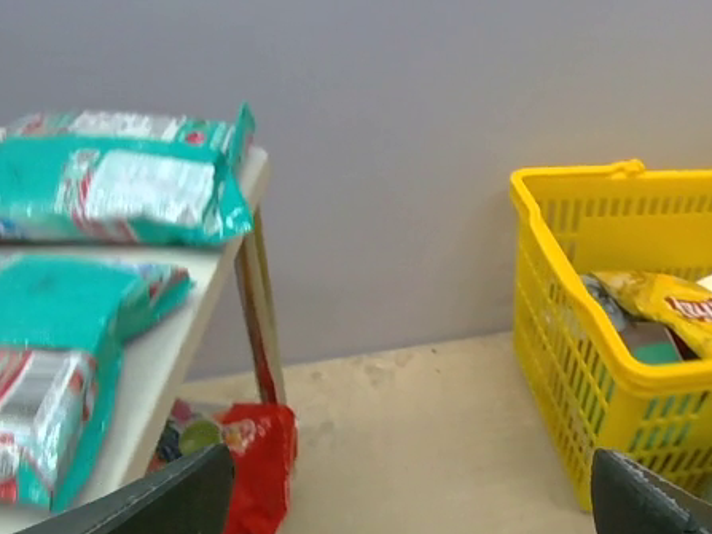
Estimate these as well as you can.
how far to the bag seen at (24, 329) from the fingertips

17.9 cm

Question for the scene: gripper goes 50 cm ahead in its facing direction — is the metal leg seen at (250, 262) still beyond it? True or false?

false

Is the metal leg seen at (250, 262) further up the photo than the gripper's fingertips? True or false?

true

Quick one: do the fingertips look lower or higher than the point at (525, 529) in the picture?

higher

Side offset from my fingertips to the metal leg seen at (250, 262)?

left by 13.3 cm

